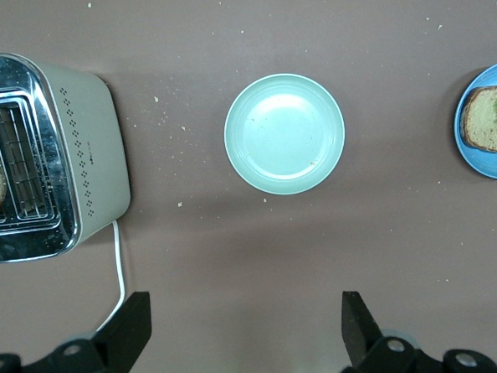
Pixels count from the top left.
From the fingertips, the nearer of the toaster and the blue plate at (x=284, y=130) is the toaster.
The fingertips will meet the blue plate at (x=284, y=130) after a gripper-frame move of 38 mm right, 104 mm up and 397 mm forward.
